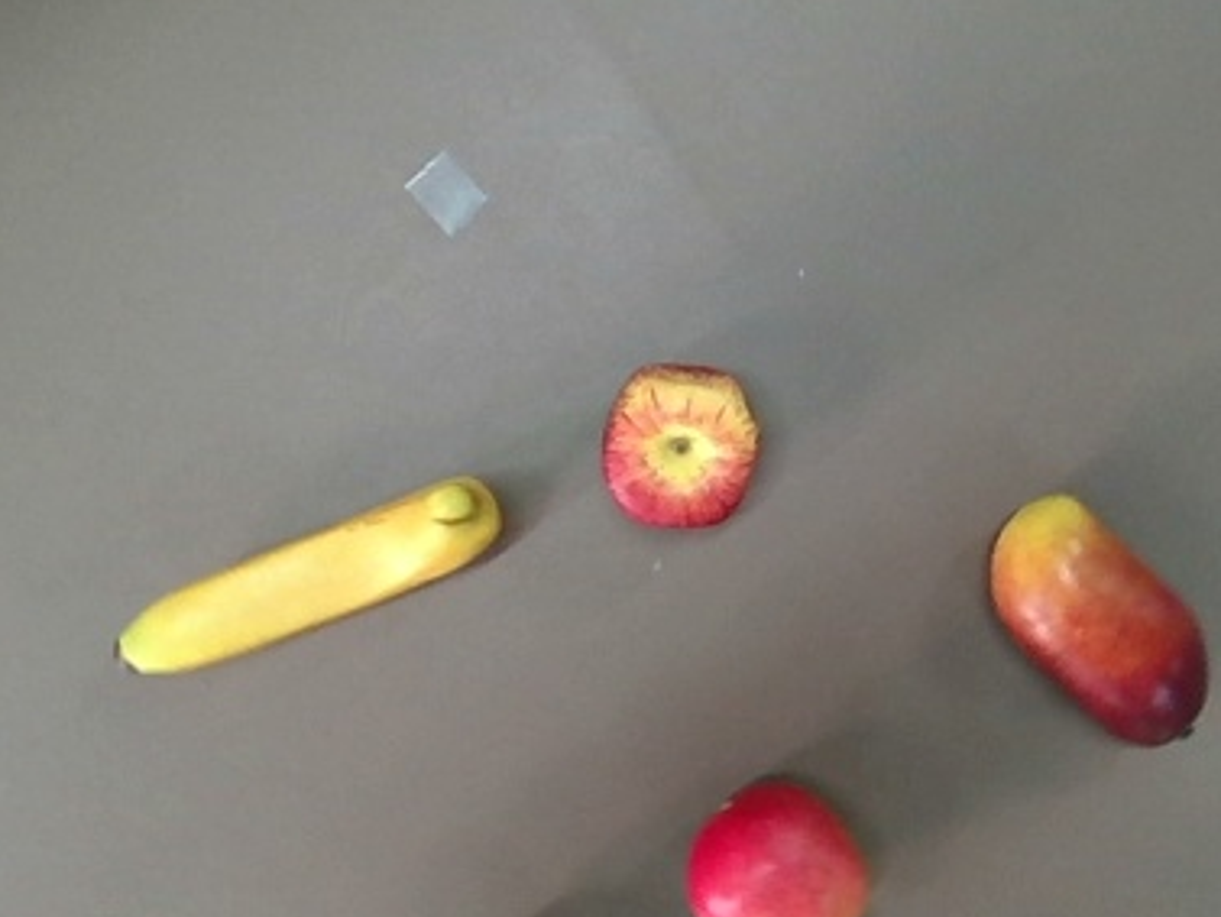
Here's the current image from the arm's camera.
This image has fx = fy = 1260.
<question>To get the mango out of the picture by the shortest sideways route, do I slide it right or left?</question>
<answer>right</answer>
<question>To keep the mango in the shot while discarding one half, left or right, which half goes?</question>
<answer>left</answer>
